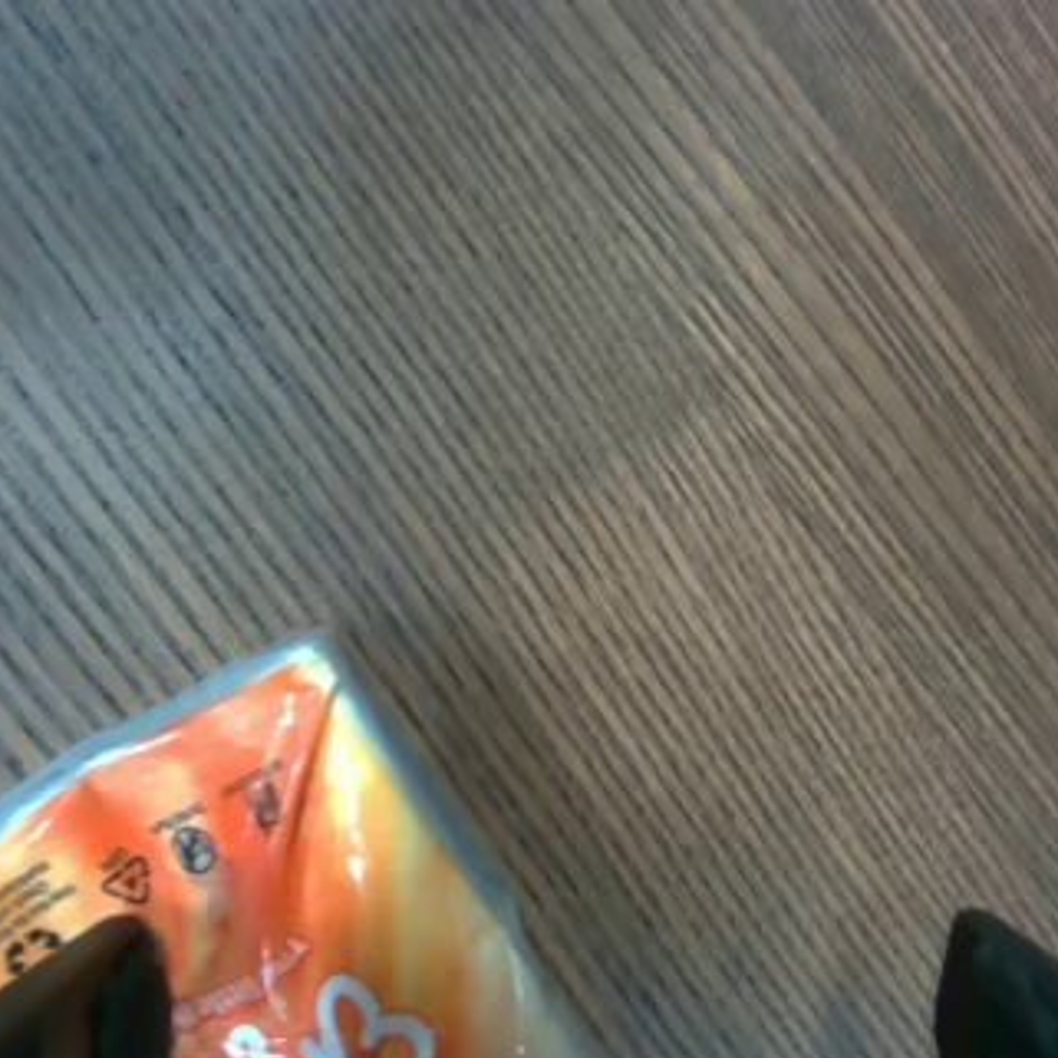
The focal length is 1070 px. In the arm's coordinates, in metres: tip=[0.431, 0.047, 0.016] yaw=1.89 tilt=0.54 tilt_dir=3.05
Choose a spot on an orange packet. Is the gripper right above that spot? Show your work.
Orange packet: pixel (321, 957)
Going straight down, the gripper lands at: (539, 971)
Error right in the picture ≈ -0.019 m
Error up in the picture ≈ 0.003 m
Picture right, in the arm's axes = (cos(yaw), sin(yaw)) = (cos(1.89), sin(1.89)) = (-0.314, 0.949)
Picture up, in the arm's axes = (-sin(yaw), cos(yaw)) = (-0.949, -0.314)
Move = error right · picture right + error up · picture up = -0.019 · (-0.314, 0.949) + 0.003 · (-0.949, -0.314) = (0.003, -0.019) m
Target = tip + move = (0.431, 0.047) + (0.003, -0.019) = (0.434, 0.028) m
Length of the move = √(0.003² + (-0.019)²) = 0.019 m
Lined up (within 0.02 m)? 0.019 < 0.02, so yes
